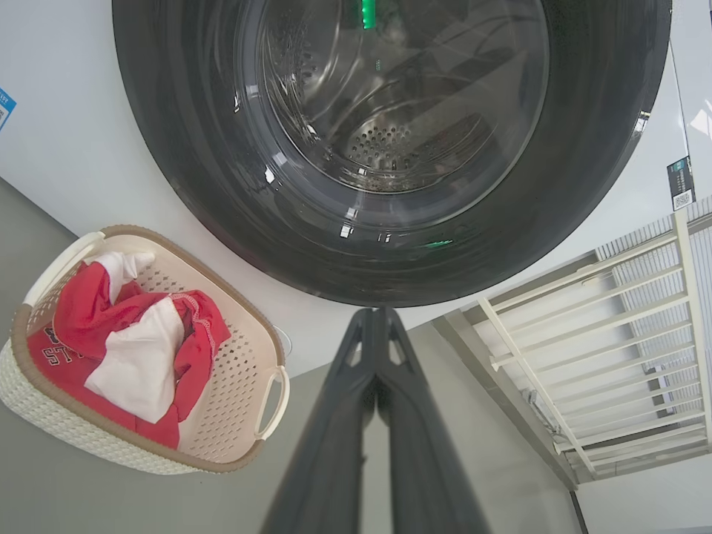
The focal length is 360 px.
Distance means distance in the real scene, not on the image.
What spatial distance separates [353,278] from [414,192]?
0.133 meters

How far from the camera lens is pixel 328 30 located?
36.7cm

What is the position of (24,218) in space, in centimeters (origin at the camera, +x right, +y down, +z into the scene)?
(-41.2, -6.1, 45.6)

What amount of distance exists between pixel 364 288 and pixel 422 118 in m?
0.214

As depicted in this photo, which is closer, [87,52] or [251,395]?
[87,52]

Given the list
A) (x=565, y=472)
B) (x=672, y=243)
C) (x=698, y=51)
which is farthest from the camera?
(x=565, y=472)

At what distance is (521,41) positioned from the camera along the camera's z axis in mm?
335

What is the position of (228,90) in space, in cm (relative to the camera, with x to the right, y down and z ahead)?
(-12.9, -18.0, 37.8)

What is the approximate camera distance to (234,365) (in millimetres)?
570

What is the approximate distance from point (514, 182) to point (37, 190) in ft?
1.889

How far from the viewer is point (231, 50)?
1.186 feet

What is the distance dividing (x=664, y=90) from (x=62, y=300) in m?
0.646

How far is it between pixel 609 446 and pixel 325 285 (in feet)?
7.683

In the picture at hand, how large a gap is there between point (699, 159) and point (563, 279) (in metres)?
1.267

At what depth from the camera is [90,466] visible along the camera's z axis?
40.7cm

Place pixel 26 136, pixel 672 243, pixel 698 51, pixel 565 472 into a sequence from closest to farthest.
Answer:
pixel 698 51, pixel 26 136, pixel 672 243, pixel 565 472

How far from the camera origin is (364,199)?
1.524ft

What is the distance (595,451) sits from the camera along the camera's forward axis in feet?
6.364

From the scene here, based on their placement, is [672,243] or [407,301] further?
[672,243]

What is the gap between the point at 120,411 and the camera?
419mm

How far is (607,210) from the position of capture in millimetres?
387

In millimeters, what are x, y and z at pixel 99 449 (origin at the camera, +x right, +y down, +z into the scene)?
(-283, 201, 391)

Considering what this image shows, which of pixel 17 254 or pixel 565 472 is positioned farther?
pixel 565 472
